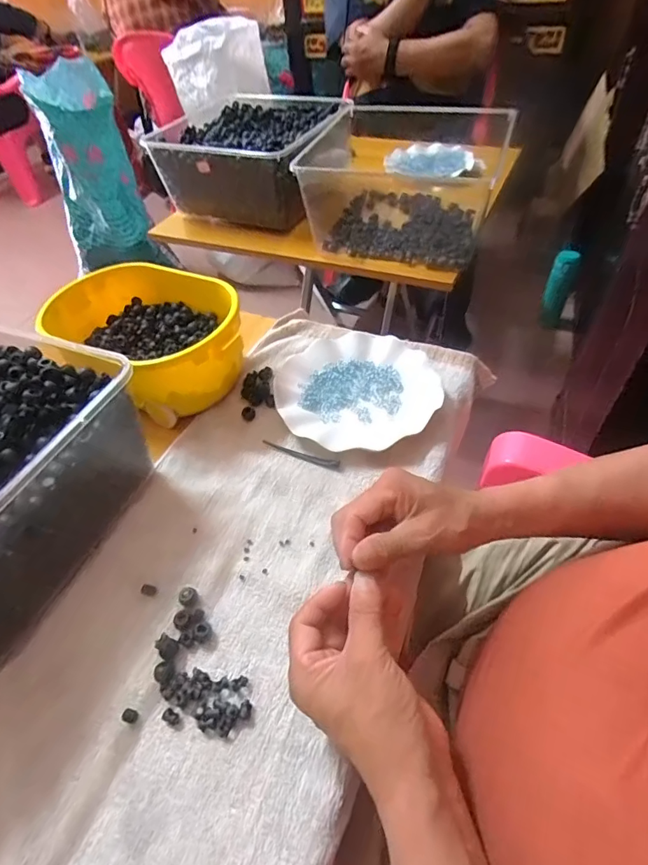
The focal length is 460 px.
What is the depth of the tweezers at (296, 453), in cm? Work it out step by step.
Edge pixels: (263, 444), (339, 465)
Physical span across the line of sight ≈ 8.4 cm
Span in the image = √((339 − 263)² + (465 − 444)²) = 79 px
Distance from the camera = focal length × physical span / span in the image = 460 × 8.4 / 79 = 48.9 cm
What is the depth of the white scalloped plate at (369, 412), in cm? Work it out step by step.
Edge pixels: (273, 392), (444, 392)
Physical span across the line of sight ≈ 19.8 cm
Span in the image = 444 − 273 = 171 px
Distance from the camera = focal length × physical span / span in the image = 460 × 19.8 / 171 = 53.3 cm
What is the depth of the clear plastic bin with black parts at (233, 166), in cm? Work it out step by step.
Edge pixels: (142, 146), (349, 105)
Physical span across the line of sight ≈ 40.5 cm
Span in the image = √((349 − 142)² + (146 − 105)²) = 211 px
Distance from the camera = focal length × physical span / span in the image = 460 × 40.5 / 211 = 88.3 cm
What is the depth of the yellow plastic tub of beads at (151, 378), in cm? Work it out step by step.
Edge pixels: (67, 283), (221, 400)
Physical span across the line of sight ≈ 23.4 cm
Span in the image = √((221 − 67)² + (400 − 283)²) = 193 px
Distance from the camera = focal length × physical span / span in the image = 460 × 23.4 / 193 = 55.8 cm
